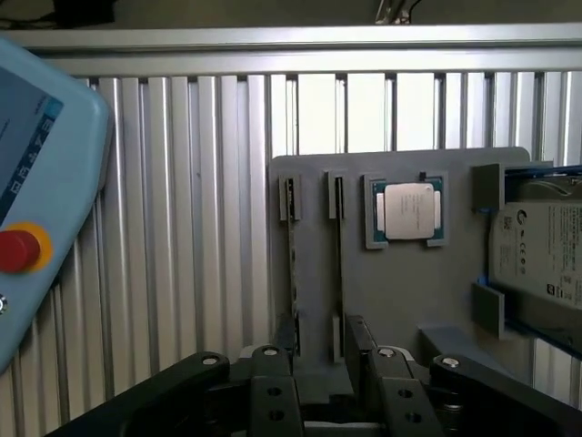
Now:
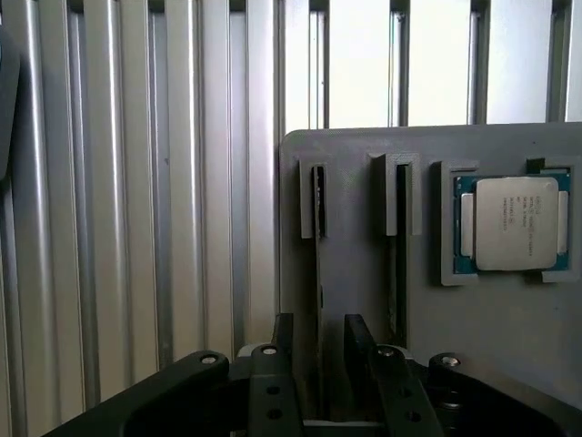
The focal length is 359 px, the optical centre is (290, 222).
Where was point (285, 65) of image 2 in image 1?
[272, 114]
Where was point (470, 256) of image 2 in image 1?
[383, 231]
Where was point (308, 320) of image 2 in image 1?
[288, 272]
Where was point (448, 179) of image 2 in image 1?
[369, 185]
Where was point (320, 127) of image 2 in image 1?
[294, 153]
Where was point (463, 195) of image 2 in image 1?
[377, 194]
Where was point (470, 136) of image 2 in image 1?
[385, 157]
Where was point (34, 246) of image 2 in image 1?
[117, 228]
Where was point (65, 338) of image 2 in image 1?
[136, 285]
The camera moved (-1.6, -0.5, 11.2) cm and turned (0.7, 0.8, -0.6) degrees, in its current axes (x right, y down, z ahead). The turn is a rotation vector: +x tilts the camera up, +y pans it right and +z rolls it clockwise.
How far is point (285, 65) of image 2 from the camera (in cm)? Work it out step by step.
In image 1: (272, 114)
Lens distortion: small
Without the rotation = (272, 114) rotated by (-0.7, -0.8, 0.6) degrees = (268, 118)
Parallax in y = 118 - 65 = 53 px
Pixels from centre = 118 - 222 = -104 px
Depth = (focal length · move down - pixels from centre · move ahead) / parallax = (359 · (-0.5) - (-104) · 11.2) / 53 = (-179.5 - (-1164.8)) / 53 = 985.3 / 53 = 18.6 cm
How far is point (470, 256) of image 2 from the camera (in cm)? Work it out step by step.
In image 1: (383, 231)
Lens distortion: small
Without the rotation = (383, 231) rotated by (-0.7, -0.8, 0.6) degrees = (378, 236)
Parallax in x = 378 - 470 = -92 px
Pixels from centre = 378 - 290 = 88 px
Depth = (focal length · move right - pixels from centre · move ahead) / parallax = (359 · (-1.6) - 88 · 11.2) / (-92) = (-574.4 - 985.6) / (-92) = -1560 / (-92) = 17.0 cm
